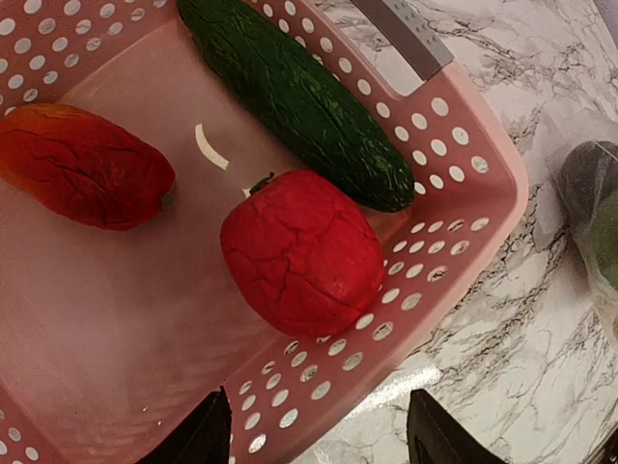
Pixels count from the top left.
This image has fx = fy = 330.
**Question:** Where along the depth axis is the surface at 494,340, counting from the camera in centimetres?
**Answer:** 20.6 cm.

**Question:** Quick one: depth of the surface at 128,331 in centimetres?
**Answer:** 14.7 cm.

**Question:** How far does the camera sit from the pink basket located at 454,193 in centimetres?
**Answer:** 14.2 cm.

